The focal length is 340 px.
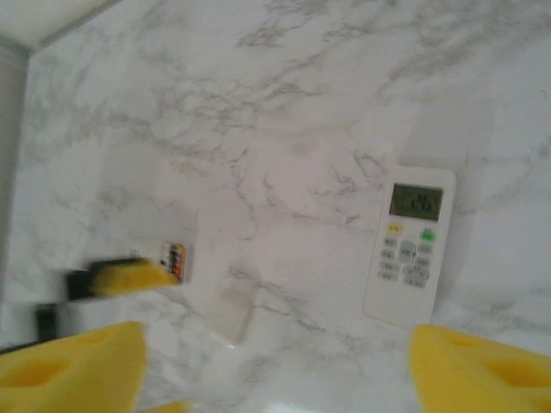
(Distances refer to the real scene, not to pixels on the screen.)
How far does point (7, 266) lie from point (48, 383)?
750 millimetres

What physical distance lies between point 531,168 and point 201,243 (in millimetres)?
325

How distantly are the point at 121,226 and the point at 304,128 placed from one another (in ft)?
0.987

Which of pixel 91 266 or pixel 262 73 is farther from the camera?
pixel 262 73

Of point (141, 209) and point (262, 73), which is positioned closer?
point (262, 73)

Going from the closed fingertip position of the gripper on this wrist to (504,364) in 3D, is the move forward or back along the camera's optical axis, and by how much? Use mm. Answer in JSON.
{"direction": "back", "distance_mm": 24}

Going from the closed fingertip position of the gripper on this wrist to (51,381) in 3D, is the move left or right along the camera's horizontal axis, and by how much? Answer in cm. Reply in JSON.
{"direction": "left", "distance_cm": 4.1}

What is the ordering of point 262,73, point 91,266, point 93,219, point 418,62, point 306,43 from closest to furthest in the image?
point 91,266 < point 418,62 < point 306,43 < point 262,73 < point 93,219

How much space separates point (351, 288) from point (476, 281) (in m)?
0.099

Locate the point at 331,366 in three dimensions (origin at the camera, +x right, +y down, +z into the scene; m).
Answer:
(0.051, 0.141, 0.304)

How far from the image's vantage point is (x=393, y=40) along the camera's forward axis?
1.032 ft

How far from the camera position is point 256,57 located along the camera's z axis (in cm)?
39.5

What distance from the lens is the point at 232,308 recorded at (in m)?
0.366

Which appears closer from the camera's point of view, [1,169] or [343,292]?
[343,292]

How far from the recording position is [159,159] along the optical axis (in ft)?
1.502

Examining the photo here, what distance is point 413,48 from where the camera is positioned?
0.304 m

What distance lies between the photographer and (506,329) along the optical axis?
24.3 cm

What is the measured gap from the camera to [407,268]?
270 mm

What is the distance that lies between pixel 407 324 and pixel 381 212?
0.304ft

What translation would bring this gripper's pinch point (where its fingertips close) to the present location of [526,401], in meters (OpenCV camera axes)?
(0.041, -0.004, -0.038)

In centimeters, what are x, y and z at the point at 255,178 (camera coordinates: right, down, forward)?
(-2.2, -3.4, 37.4)

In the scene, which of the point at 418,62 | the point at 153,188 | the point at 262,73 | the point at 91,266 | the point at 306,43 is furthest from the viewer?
the point at 153,188

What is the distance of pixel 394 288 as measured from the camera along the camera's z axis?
0.274 meters

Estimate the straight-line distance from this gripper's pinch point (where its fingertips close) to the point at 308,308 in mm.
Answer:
239

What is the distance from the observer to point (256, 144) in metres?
0.379

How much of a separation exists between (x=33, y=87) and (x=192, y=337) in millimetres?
636

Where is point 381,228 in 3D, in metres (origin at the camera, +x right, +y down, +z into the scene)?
(0.089, 0.016, 0.284)
